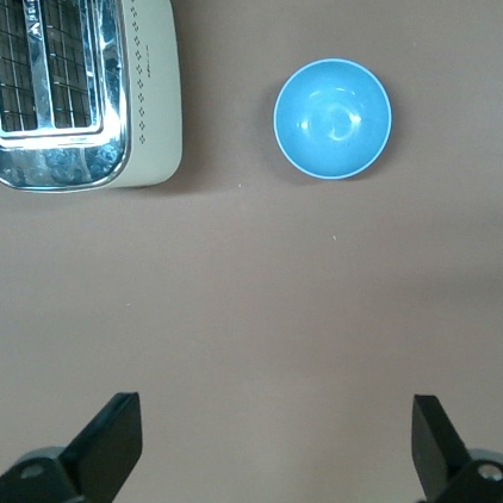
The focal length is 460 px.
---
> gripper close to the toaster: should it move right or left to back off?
right
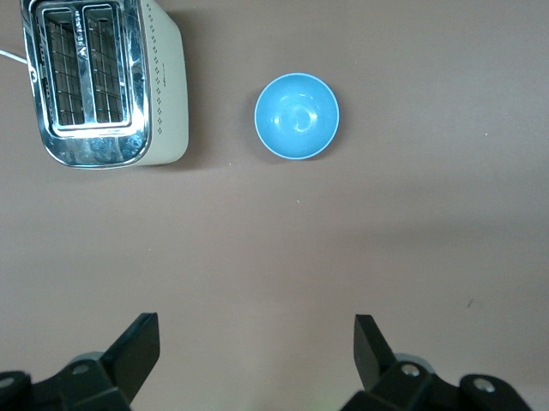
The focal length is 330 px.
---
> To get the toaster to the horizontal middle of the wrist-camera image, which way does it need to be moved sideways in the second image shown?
right
